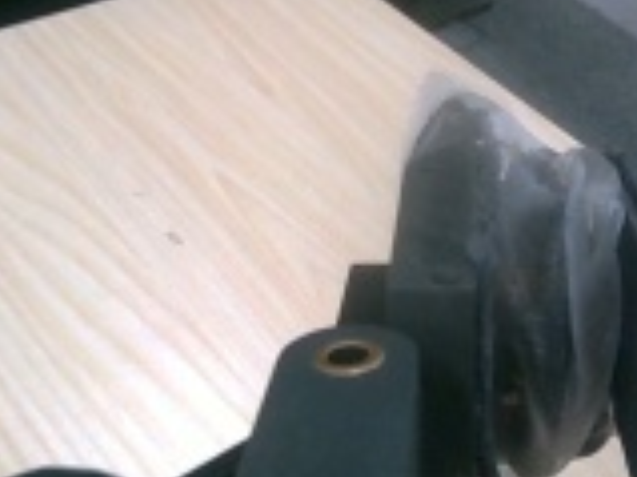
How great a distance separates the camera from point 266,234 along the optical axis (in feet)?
1.310

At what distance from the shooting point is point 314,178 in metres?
0.424

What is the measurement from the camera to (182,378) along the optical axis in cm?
34.9

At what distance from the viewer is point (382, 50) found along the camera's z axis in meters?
0.497

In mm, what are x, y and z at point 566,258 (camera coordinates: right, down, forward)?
(26, 2, 87)

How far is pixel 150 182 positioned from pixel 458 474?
35.2 centimetres

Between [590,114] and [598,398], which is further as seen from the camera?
[590,114]

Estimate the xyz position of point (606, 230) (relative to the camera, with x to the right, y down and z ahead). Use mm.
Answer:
(30, -1, 89)

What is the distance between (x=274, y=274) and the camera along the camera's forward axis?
38.4cm

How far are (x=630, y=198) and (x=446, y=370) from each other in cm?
2.9

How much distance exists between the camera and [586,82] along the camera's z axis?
153.3 centimetres

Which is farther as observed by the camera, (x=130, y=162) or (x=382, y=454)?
(x=130, y=162)

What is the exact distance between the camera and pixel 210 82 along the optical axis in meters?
0.472

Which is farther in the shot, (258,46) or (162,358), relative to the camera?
(258,46)

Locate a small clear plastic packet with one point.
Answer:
[518,222]

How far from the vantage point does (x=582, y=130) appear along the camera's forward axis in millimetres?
1444

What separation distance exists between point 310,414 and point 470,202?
3.4 centimetres

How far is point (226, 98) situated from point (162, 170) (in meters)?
0.060
